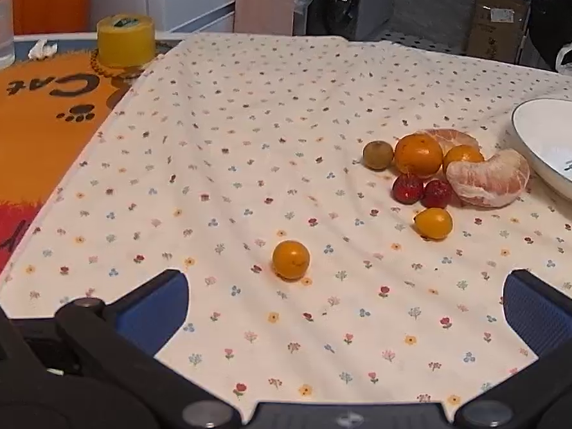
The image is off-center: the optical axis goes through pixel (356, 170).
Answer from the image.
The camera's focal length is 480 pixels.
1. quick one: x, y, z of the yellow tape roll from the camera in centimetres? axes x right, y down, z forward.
(-28.0, -15.3, 54.2)
